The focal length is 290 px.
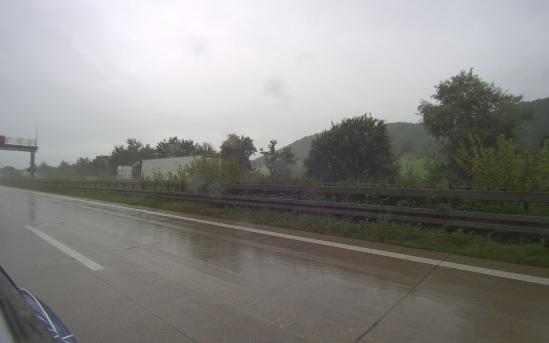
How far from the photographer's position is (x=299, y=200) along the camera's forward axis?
8499mm

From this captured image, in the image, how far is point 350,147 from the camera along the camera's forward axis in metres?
31.1

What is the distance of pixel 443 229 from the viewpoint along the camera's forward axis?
5.94m

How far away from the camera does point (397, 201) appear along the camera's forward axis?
694 centimetres

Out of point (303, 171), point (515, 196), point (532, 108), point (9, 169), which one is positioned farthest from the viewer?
point (9, 169)

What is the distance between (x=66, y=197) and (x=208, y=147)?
32.1 m

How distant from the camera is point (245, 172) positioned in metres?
10.2

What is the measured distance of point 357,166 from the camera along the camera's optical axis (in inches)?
1268

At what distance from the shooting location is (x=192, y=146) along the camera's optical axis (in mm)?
57063

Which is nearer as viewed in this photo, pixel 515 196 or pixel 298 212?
pixel 515 196

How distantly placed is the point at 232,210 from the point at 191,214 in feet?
6.12

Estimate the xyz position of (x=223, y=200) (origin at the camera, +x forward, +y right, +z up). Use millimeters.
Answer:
(10560, -1737, -1080)

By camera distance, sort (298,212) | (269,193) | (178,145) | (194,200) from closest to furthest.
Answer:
(298,212), (269,193), (194,200), (178,145)

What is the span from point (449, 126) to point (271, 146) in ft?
71.2

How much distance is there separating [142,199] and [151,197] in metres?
1.13

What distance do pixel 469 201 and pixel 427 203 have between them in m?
0.79

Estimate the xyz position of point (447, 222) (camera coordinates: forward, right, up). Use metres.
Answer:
(5.75, 3.56, -1.02)

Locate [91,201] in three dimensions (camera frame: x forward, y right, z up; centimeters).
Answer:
(1855, -1161, -197)

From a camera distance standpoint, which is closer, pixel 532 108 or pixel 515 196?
pixel 515 196

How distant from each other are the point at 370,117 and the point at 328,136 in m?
5.42

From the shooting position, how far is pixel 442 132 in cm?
2900

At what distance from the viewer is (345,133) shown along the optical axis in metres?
31.2

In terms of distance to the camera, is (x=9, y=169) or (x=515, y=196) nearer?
(x=515, y=196)
